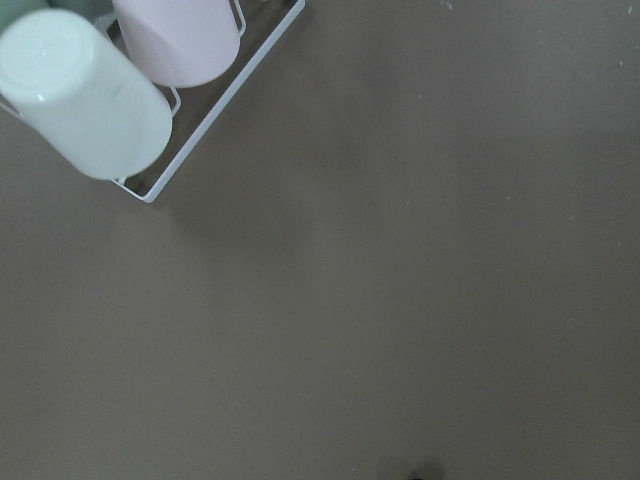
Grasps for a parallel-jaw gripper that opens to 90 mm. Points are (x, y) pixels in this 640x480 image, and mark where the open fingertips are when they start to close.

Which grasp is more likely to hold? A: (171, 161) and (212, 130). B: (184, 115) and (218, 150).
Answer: B

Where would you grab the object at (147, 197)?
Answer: [[172, 145], [197, 162]]

